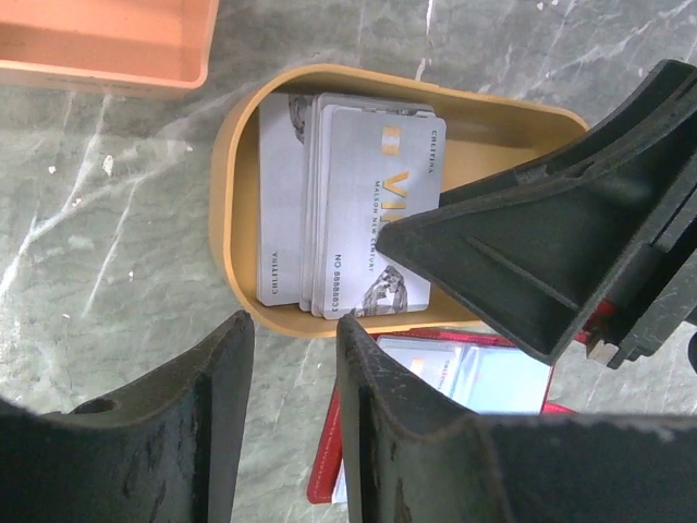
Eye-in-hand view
Horizontally, the orange tray at pixel (123, 48) is offset from the gripper to the left.
The pale VIP card at pixel (387, 146) lies to the gripper's right.
